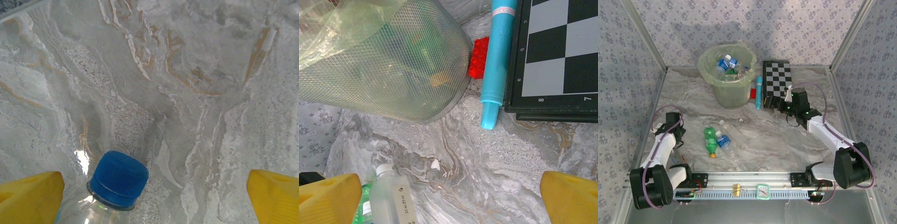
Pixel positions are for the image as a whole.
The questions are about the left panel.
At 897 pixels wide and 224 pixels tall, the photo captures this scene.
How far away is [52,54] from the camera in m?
0.147

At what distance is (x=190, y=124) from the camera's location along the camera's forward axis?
140mm

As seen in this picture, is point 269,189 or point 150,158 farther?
point 150,158

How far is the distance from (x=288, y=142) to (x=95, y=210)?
0.154m

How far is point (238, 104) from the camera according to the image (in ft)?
0.462

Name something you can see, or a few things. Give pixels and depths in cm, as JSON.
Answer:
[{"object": "blue cap", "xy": [119, 179], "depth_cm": 9.6}]

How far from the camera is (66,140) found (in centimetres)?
14.1

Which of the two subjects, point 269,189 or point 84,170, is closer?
point 269,189

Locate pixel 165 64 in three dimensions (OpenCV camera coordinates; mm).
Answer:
(11, -37, 145)

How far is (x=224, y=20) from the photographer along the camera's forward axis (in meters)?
0.147

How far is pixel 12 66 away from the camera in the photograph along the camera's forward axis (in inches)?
5.77

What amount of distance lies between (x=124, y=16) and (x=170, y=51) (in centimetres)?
4.8

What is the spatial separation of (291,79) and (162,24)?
111 millimetres

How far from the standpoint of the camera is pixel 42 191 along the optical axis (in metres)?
0.078

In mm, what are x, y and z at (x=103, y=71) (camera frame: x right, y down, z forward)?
(-38, -32, 145)

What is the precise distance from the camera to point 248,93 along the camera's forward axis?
0.141m

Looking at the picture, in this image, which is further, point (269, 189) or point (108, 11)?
point (108, 11)

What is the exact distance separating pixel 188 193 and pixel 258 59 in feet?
0.388
